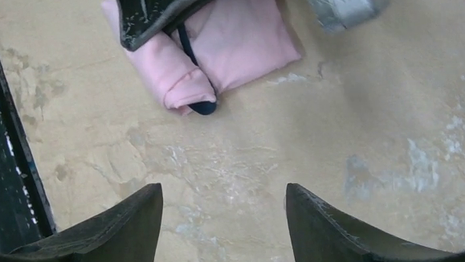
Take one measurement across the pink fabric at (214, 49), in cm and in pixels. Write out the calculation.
True size ≈ 10.6 cm
Endpoints: (145, 84), (280, 17)
Size in the image = sqrt((280 - 145)^2 + (84 - 17)^2) = 151 px
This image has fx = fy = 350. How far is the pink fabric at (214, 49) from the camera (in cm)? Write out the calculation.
Depth = focal length * true size / size in the image = 350 * 10.6 / 151 = 24.6 cm
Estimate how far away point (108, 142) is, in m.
0.286
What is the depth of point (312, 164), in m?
0.239
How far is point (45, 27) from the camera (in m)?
0.307
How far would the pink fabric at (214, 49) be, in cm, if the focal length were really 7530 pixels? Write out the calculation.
Depth = focal length * true size / size in the image = 7530 * 10.6 / 151 = 528.6 cm
